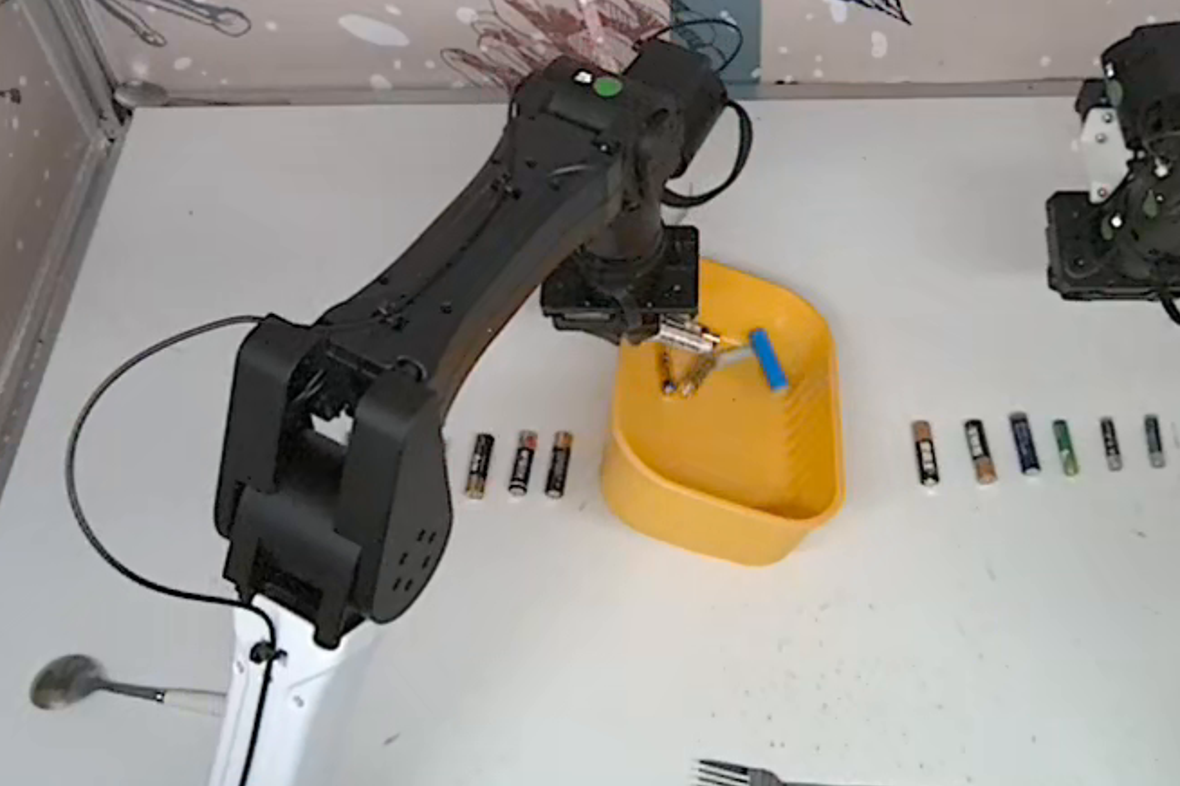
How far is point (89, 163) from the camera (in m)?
1.261
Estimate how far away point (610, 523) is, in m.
0.865
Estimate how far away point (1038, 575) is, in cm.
93.4
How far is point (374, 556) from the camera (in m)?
0.564
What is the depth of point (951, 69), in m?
1.266
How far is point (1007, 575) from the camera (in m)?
0.936
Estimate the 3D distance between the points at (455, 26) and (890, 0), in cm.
40.9
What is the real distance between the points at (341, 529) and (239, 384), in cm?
7.8
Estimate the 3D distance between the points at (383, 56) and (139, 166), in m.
0.244
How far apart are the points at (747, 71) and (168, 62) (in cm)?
55.5
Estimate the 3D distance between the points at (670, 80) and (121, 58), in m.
0.705
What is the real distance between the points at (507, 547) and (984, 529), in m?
0.350
